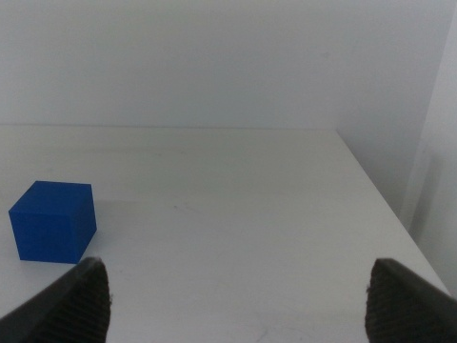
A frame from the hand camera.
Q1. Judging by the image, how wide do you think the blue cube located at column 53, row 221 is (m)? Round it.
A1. 0.07

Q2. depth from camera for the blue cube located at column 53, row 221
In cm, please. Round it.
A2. 35

